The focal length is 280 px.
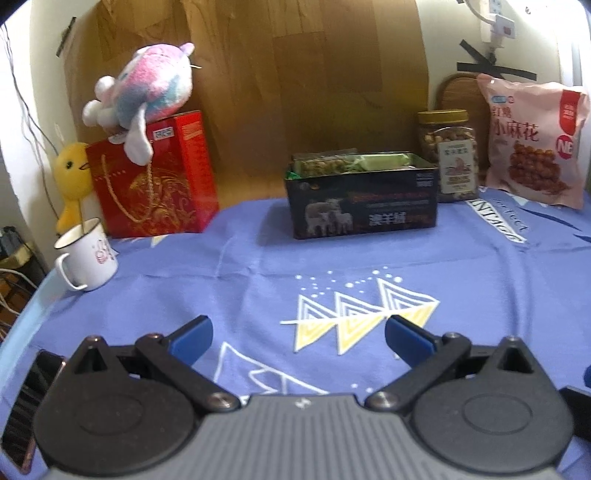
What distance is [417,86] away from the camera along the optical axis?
39.6 centimetres

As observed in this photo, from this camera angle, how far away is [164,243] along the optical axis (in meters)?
0.402

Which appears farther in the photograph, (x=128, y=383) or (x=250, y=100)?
(x=250, y=100)

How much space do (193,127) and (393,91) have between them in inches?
13.75

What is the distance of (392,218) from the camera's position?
13.81 inches

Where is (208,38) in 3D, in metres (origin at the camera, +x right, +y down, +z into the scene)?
(-0.168, -0.385, 0.358)

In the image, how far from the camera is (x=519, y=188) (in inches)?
15.26

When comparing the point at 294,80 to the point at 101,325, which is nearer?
the point at 101,325

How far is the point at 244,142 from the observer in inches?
18.63

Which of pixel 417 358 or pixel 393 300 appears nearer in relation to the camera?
pixel 417 358

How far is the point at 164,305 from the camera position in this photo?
0.928 feet

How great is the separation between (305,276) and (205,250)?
0.514 ft

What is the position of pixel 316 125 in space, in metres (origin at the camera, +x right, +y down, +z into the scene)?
(0.024, -0.230, 0.455)

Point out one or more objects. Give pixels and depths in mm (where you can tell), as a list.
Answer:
- plush toy (148, 92): 291 mm
- pink snack bag (532, 140)
- dark box (364, 214): 350 mm
- wood-grain panel (296, 85): 411 mm
- red gift bag (155, 181): 385 mm
- nut jar (449, 155): 379 mm

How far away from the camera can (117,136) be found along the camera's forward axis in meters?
0.339

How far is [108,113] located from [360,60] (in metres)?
0.427

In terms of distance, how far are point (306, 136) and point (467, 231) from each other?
0.316 meters

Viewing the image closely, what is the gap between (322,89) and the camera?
1.361ft
